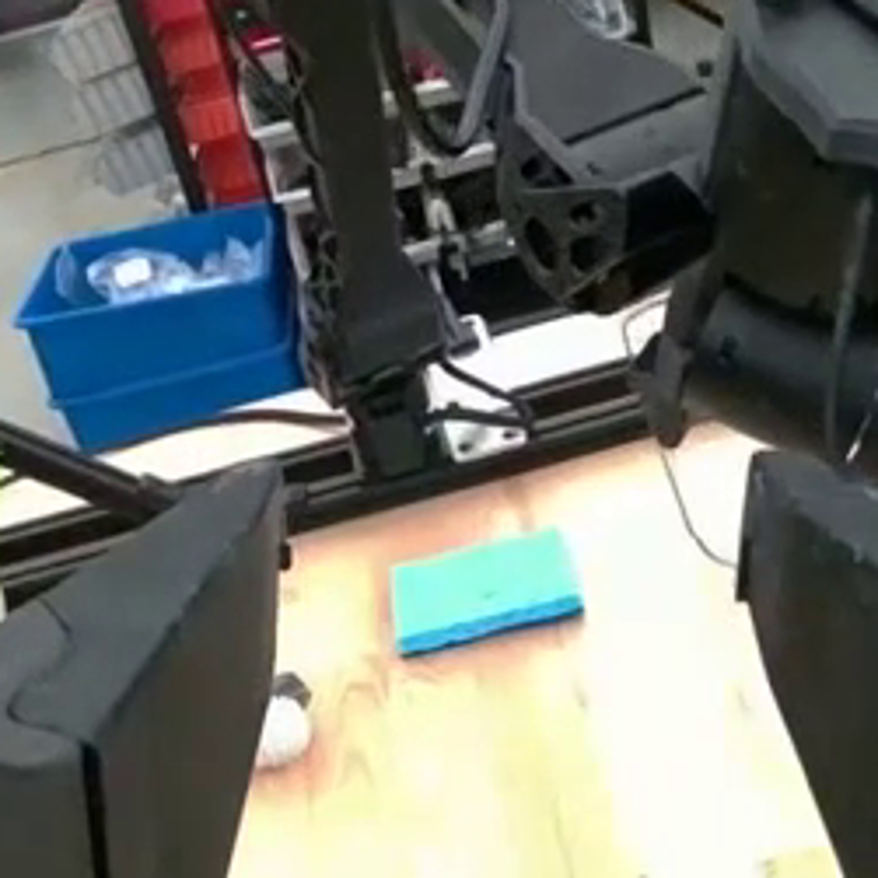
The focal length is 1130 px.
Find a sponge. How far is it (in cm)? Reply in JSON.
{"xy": [477, 592], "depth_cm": 63.2}
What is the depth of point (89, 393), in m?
2.42
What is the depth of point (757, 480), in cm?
10.3
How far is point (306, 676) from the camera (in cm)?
62.9
